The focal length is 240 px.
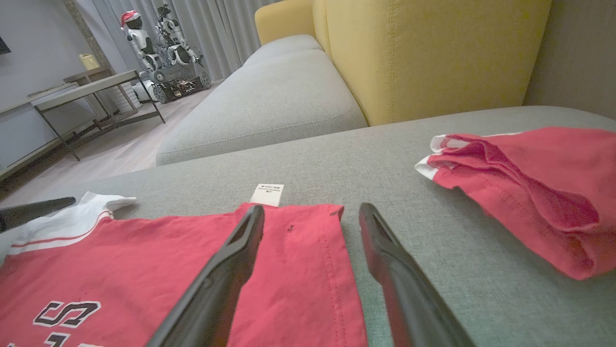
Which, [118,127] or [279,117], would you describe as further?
[118,127]

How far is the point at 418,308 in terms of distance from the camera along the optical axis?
65 millimetres

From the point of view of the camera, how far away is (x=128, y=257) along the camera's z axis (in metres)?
0.23

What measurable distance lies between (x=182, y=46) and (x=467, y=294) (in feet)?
11.88

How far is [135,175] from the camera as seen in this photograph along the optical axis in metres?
0.41

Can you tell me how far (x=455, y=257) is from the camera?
166 mm

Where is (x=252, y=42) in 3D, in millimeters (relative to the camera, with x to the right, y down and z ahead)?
(-758, -2034, 3184)

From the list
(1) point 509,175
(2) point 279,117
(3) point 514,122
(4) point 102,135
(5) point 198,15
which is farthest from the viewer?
(5) point 198,15

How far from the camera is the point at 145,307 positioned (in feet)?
0.59

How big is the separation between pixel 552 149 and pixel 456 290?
12.2 centimetres

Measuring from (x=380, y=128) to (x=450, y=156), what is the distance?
0.18 m

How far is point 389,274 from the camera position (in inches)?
3.07

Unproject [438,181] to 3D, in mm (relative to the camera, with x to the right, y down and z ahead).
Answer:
(109, -10, 199)

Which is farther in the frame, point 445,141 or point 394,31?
point 394,31

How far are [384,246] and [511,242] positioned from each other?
0.14m

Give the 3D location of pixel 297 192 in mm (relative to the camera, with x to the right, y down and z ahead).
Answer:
(-12, 0, 255)

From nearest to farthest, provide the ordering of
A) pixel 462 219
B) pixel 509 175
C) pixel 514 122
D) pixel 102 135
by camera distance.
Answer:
pixel 509 175, pixel 462 219, pixel 514 122, pixel 102 135

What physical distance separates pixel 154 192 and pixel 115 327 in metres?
0.20

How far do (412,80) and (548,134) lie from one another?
29.9cm

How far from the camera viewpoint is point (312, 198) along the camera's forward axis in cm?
24.2

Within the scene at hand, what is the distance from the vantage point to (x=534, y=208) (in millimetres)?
140

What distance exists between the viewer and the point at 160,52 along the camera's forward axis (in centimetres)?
291.7

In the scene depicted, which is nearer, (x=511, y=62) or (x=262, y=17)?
(x=511, y=62)
